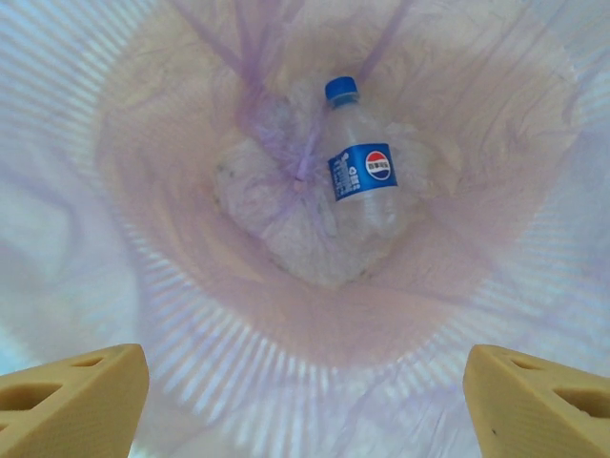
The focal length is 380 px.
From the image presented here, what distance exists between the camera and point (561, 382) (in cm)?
7.1

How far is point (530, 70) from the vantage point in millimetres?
205

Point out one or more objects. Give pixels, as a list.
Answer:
- bin (143, 191)

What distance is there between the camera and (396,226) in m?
0.356

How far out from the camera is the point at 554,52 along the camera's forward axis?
0.187 metres

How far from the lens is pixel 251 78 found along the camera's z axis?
1.054 ft

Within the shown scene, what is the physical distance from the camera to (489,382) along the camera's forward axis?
8.2 centimetres

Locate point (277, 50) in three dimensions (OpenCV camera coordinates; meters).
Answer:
(-0.021, -0.146, 0.308)

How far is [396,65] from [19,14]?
0.246 metres

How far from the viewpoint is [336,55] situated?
33.5 cm

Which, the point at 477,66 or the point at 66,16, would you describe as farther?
the point at 477,66

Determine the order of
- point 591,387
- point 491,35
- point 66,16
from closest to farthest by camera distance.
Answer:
point 591,387 < point 66,16 < point 491,35

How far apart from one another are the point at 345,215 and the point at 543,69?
218 millimetres

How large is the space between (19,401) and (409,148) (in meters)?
0.344

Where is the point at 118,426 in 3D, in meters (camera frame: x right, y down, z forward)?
(-0.041, 0.044, 0.082)

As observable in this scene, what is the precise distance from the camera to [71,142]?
0.182 m

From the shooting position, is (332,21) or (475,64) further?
(332,21)

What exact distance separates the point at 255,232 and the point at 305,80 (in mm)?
159
